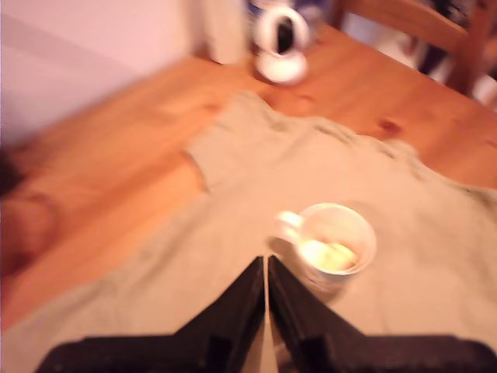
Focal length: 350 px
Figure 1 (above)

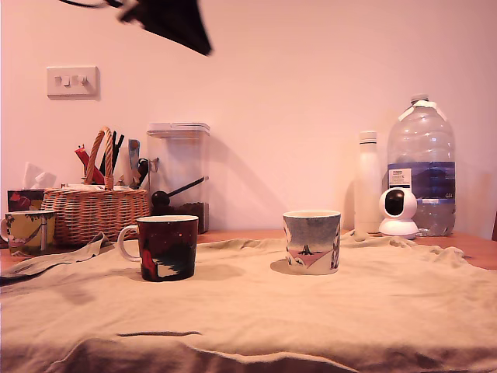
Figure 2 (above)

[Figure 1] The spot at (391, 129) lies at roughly 0.571 meters from the camera.
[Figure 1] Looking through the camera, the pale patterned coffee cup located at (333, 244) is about 0.422 meters away.
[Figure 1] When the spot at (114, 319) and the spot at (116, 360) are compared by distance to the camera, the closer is the spot at (116, 360).
